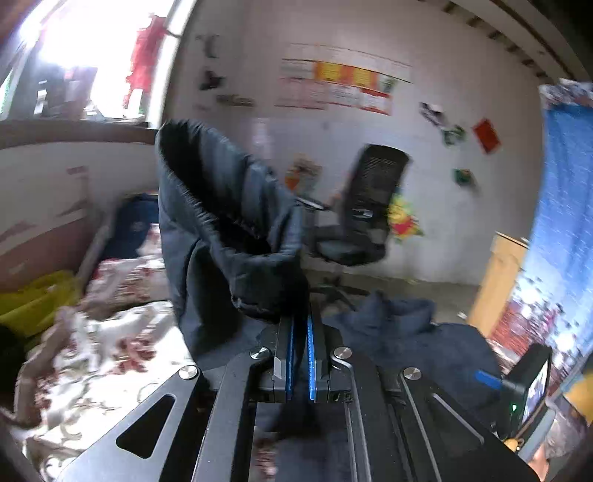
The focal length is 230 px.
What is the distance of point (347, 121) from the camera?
1622 millimetres

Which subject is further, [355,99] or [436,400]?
[355,99]

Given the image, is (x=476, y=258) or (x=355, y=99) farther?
(x=476, y=258)

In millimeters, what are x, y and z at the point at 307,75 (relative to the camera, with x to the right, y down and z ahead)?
(90, -1465, 1502)

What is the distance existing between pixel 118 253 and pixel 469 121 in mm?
2755

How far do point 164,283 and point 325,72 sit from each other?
1959 mm

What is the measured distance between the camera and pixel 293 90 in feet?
5.112

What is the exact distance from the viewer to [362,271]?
2.008 metres

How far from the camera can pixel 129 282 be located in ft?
1.434

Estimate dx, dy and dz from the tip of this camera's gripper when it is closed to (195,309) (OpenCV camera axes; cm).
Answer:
(-6.6, 0.4, 0.4)

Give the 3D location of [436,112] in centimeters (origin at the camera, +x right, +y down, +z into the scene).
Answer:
(125.1, -123.0, 147.5)

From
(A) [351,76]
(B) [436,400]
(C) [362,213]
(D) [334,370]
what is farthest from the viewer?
(A) [351,76]

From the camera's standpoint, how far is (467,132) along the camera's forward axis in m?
1.510

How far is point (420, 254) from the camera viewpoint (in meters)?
1.924

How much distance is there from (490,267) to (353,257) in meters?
1.081

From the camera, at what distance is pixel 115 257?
56.7 centimetres

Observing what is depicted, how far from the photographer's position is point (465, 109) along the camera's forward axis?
4.689 feet

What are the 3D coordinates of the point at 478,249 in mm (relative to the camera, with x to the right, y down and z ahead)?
(1934, 2, 1847)

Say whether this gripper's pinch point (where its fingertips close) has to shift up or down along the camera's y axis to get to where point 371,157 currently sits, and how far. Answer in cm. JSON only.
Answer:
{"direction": "up", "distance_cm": 42.6}

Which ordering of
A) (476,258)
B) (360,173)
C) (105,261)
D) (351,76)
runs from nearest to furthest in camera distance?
(105,261) → (360,173) → (351,76) → (476,258)

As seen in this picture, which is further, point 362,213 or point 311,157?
point 311,157

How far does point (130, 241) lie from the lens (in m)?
0.620

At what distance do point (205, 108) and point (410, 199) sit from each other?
1.796 m

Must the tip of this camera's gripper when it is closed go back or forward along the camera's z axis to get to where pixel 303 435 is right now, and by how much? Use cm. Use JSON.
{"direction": "forward", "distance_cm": 11.9}

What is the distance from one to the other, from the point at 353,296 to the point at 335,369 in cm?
161.2

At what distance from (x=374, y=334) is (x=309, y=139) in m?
1.624

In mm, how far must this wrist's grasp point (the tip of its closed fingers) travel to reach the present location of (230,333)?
52
